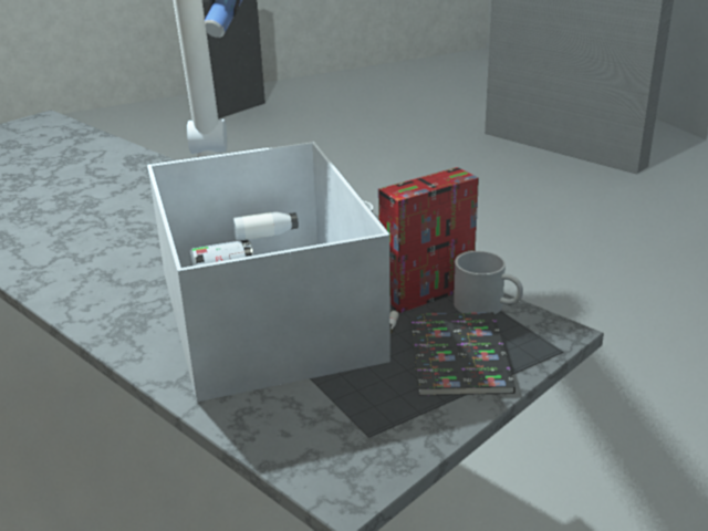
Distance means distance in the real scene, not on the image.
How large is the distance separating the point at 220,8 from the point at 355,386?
3.612 feet

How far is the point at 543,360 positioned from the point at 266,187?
58.6cm

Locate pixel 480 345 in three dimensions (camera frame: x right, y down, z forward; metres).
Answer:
(0.196, 0.124, 1.320)

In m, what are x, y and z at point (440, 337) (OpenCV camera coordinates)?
(0.137, 0.114, 1.342)

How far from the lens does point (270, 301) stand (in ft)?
3.914

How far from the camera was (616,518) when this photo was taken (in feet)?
6.306

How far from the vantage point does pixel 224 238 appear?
1.565 meters

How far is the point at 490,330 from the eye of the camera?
1358 millimetres

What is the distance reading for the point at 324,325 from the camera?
1.241 m

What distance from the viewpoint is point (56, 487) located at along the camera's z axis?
2.045 metres

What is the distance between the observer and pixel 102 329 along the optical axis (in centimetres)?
141.5

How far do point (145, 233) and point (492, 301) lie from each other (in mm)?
741

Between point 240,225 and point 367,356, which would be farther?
point 240,225

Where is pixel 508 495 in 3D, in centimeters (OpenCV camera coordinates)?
(36.1, 53.7, 199.2)

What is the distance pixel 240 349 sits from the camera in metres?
1.214

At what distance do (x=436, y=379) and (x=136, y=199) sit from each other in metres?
0.932

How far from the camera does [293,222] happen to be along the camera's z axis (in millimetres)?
1531

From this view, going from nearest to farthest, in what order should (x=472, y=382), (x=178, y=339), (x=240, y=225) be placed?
1. (x=472, y=382)
2. (x=178, y=339)
3. (x=240, y=225)

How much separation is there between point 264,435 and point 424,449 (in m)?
0.220

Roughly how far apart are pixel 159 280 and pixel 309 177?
0.335m

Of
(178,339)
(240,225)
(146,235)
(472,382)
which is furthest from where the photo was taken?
(146,235)

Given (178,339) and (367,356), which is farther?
(178,339)

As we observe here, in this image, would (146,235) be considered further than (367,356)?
Yes
